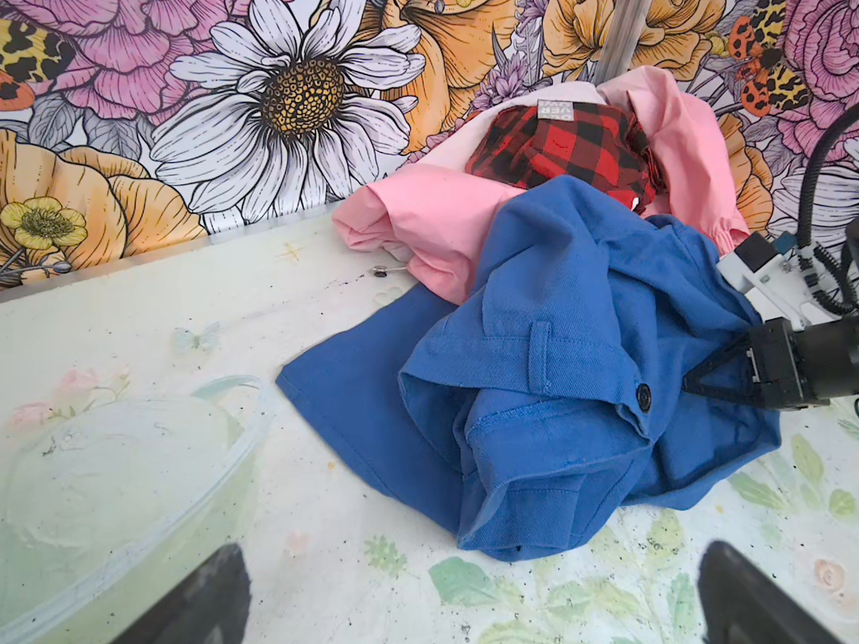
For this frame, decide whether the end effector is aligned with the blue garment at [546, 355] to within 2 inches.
No
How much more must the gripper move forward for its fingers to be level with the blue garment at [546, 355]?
It's 22 centimeters.
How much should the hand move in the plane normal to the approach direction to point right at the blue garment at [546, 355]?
You'd move 5 centimeters right and 9 centimeters down.
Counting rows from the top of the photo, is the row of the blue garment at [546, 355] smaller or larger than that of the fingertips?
The row number is smaller for the blue garment at [546, 355].
